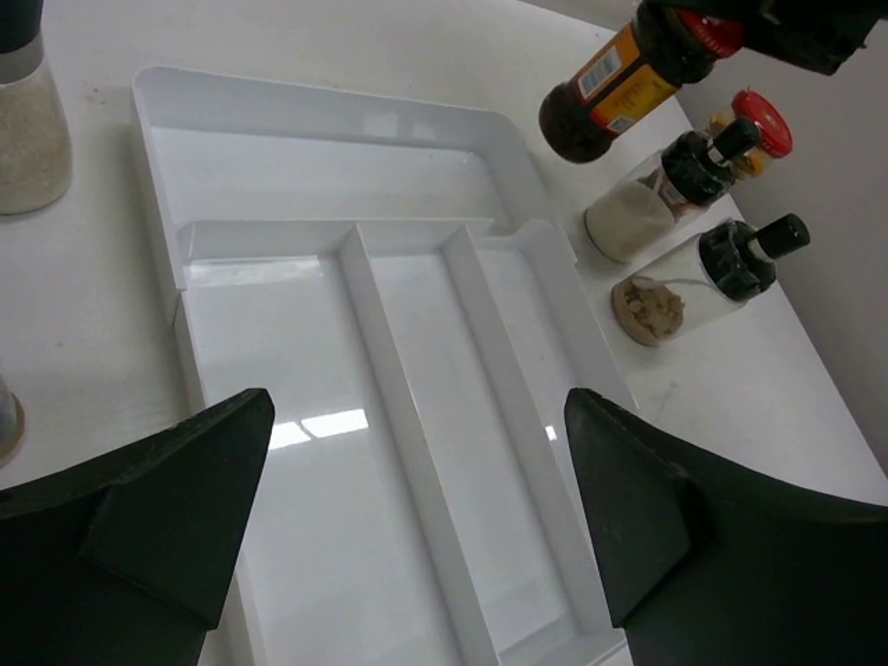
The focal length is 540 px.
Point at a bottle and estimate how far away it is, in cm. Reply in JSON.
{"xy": [670, 47], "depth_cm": 34.0}
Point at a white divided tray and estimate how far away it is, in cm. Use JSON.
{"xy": [365, 264], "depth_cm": 31.1}
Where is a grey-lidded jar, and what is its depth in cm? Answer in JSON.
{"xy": [35, 139], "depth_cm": 23.4}
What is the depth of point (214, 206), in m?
0.31
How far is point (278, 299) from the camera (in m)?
0.31
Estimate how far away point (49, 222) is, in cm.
26.6
